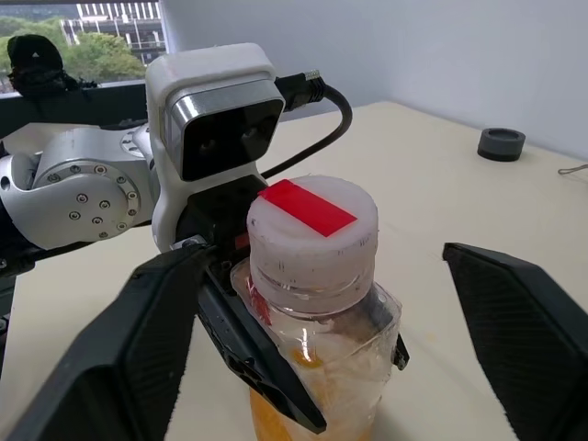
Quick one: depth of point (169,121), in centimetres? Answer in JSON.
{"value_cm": 13.2}
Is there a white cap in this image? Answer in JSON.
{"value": true}
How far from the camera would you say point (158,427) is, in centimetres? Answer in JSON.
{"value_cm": 6.5}
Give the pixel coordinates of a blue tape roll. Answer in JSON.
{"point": null}
